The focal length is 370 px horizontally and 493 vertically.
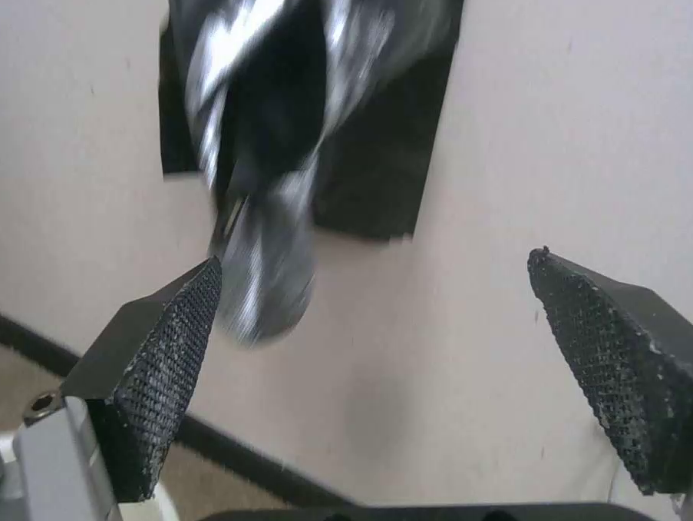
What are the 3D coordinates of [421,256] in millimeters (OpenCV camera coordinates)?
(91, -4, 449)

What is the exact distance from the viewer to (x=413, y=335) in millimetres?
482

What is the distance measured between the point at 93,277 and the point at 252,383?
0.997ft

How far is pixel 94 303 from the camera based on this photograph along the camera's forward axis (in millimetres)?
630

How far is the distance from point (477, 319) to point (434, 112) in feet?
0.634

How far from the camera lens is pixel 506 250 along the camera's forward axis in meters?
0.417

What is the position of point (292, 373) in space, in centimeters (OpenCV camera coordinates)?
(-8.0, 12.6, 55.6)

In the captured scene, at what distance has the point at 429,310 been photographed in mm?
466

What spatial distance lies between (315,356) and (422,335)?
0.157m

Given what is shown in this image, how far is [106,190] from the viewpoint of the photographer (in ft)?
1.823

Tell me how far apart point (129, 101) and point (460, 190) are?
44.6cm

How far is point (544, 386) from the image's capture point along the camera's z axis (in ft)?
1.474

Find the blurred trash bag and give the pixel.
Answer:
[267,287]

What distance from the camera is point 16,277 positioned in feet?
2.158

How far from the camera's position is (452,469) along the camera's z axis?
1.716ft
